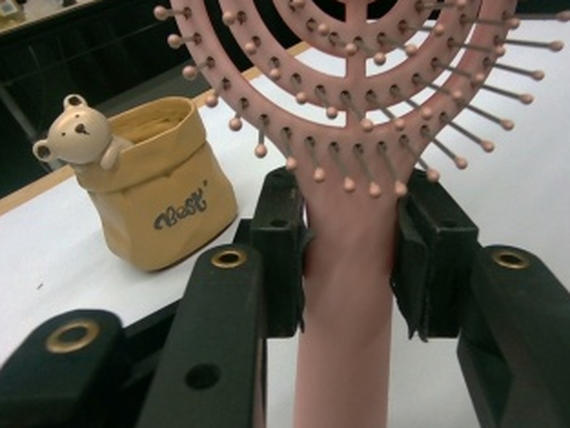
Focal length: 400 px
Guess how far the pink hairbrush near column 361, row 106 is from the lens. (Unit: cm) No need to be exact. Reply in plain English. The range from the camera to the pink hairbrush near column 361, row 106 is 9 cm.
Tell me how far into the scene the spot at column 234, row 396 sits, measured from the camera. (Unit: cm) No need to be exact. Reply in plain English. Seen from the camera, the spot at column 234, row 396 lies at a depth of 5 cm.
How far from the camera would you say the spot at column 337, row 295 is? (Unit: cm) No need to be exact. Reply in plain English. Along the camera's viewing axis, the spot at column 337, row 295 is 9 cm out.
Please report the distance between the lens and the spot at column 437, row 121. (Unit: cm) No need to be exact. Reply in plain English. Seen from the camera, the spot at column 437, row 121 lies at a depth of 9 cm.
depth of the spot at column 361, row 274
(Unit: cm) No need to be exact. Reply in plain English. The photo places the spot at column 361, row 274 at a depth of 9 cm.
